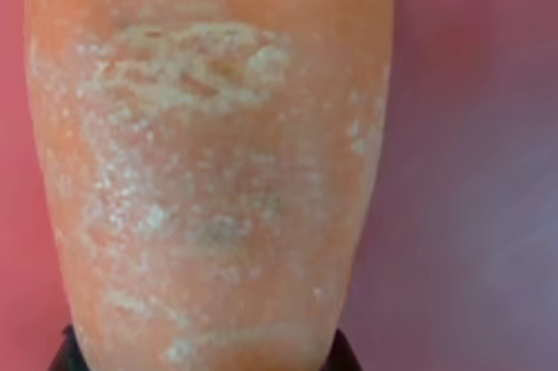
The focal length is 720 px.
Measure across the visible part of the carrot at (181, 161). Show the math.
True span ≈ 3.2 cm
Opposite edges: (41, 161), (374, 161)
Apparent span = 374 − 41 = 333 px
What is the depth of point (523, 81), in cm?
10.3
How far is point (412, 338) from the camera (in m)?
0.110
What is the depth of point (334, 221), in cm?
6.8
